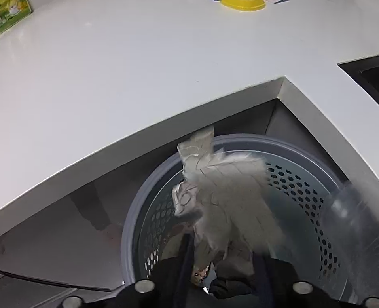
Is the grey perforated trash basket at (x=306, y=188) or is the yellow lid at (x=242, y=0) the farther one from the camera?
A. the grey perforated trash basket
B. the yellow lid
B. the yellow lid
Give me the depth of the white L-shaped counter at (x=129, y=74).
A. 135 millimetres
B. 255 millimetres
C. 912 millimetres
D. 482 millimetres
B. 255 millimetres
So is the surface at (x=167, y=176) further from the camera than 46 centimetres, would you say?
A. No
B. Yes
A. No
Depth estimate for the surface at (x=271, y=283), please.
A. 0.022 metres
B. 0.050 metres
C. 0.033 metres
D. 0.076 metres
D. 0.076 metres
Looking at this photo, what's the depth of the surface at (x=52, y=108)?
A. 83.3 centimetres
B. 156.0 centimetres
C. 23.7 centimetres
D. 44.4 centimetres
C. 23.7 centimetres
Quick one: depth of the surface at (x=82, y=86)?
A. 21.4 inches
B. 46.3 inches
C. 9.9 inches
C. 9.9 inches
